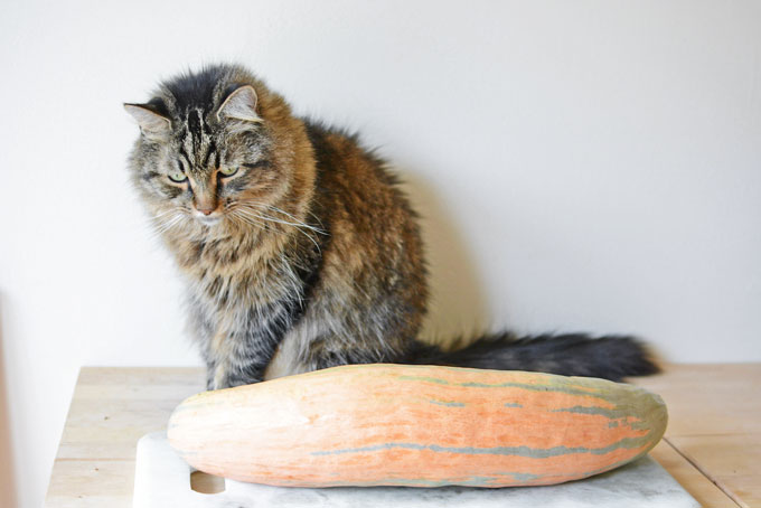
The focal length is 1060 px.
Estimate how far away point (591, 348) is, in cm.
127.9
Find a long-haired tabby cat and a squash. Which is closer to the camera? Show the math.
Long-haired tabby cat: pixel (304, 244), depth ≈ 115.0 cm
Squash: pixel (416, 427), depth ≈ 95.6 cm
Depths: 95.6 < 115.0
Answer: squash
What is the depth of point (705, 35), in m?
1.295
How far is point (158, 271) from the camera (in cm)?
130.0
